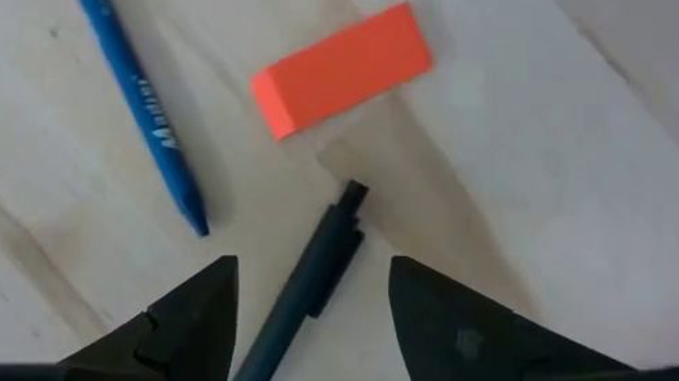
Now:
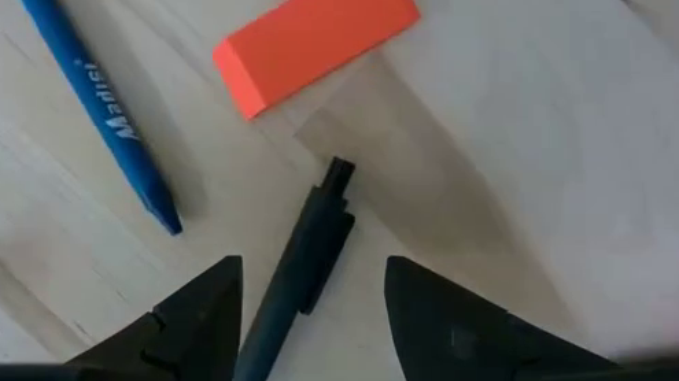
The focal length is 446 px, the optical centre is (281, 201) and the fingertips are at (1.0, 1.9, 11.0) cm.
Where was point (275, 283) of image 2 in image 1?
[288, 289]
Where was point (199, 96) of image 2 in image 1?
[236, 117]
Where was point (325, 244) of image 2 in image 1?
[336, 256]
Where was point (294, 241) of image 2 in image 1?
[309, 252]
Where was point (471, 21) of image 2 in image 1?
[477, 71]
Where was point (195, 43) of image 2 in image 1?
[237, 69]
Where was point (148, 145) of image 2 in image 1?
[187, 156]
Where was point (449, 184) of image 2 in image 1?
[448, 211]
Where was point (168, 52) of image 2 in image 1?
[212, 76]
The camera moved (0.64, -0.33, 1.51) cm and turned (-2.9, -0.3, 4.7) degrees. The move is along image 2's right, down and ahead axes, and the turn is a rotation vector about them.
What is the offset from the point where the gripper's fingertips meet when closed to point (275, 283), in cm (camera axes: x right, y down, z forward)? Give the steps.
Same point in image 1: (288, 289)
Lens distortion: small
With the camera's turn undone = (288, 289) rotated by (2.9, 0.3, -4.7) degrees = (296, 265)
Shift in x = 296 − 275 = 21 px
Pixels from centre = 296 − 281 = 15 px
Depth = (focal length × move right − pixels from centre × move ahead) ÷ shift = (446 × 0.64 − 15 × 1.51) ÷ 21 = (285.44 − 22.65) ÷ 21 = 262.79 ÷ 21 = 12.5 cm
Right of the camera = (x − centre x) × depth ÷ focal length = (275 − 281) × 12.5 ÷ 446 = -0.2 cm
Down from the camera = (y − centre y) × depth ÷ focal length = (283 − 201) × 12.5 ÷ 446 = 2.3 cm
Offset = (right, down, depth) − fingertips = (-0.2, 2.3, 12.5) − (1.0, 1.9, 11.0) = (-1.2, 0.4, 1.5) cm
Is that point where the fingertips would close? maybe
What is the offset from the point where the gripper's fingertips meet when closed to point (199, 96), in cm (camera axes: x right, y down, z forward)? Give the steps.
Same point in image 1: (236, 117)
Lens distortion: small
With the camera's turn undone = (236, 117) rotated by (2.9, 0.3, -4.7) degrees = (230, 97)
Shift in x = 230 − 199 = 31 px
Pixels from centre = 230 − 281 = -51 px
Depth = (focal length × move right − pixels from centre × move ahead) ÷ shift = (446 × 0.64 − (-51) × 1.51) ÷ 31 = (285.44 − (-77.01)) ÷ 31 = 362.45 ÷ 31 = 11.7 cm
Right of the camera = (x − centre x) × depth ÷ focal length = (199 − 281) × 11.7 ÷ 446 = -2.2 cm
Down from the camera = (y − centre y) × depth ÷ focal length = (96 − 201) × 11.7 ÷ 446 = -2.8 cm
Offset = (right, down, depth) − fingertips = (-2.2, -2.8, 11.7) − (1.0, 1.9, 11.0) = (-3.2, -4.7, 0.7) cm
Is that point where the fingertips would close? no
